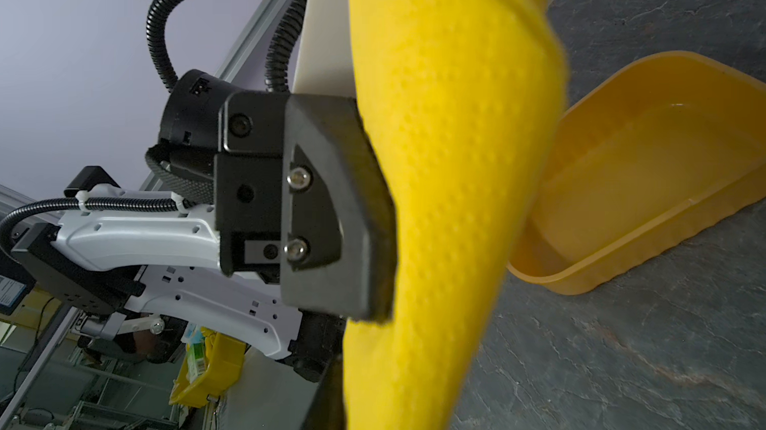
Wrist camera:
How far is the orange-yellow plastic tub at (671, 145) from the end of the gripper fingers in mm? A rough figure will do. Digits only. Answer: 418
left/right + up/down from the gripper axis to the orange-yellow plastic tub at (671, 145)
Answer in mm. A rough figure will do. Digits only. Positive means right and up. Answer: (319, -43)
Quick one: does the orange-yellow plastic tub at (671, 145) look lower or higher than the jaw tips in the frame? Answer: higher
